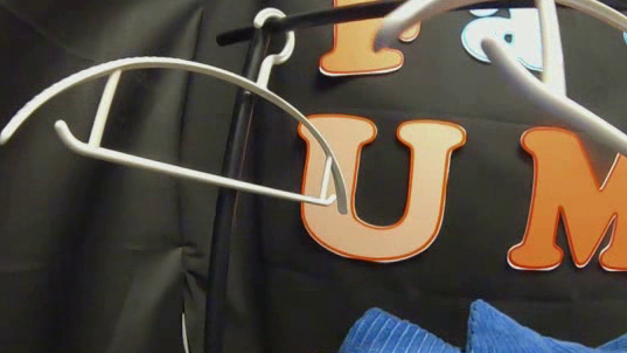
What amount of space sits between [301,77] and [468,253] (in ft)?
1.68

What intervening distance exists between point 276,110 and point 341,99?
144mm

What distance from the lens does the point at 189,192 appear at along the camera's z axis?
761 mm

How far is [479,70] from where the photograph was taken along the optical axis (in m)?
0.67

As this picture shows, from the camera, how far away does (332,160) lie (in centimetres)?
44.7

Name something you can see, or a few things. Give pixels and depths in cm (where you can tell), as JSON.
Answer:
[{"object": "white hanger", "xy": [591, 98]}, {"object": "black upright pole", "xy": [224, 216], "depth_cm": 31.1}]

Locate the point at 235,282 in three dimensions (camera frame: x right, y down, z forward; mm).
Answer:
(-163, 244, 724)

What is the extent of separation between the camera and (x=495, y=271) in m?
0.61

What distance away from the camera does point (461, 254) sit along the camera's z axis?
24.73 inches

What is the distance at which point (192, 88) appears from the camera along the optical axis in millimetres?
803

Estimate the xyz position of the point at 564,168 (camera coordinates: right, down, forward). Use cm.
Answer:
(48.1, -1.6, 60.1)

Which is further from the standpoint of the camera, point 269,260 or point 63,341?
point 269,260

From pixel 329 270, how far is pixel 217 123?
416 millimetres

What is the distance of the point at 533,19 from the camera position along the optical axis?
2.167 feet

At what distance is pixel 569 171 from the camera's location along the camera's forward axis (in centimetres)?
59.8

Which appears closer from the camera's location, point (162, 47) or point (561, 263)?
point (561, 263)

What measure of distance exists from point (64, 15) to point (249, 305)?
2.233ft

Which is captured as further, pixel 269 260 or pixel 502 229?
pixel 269 260
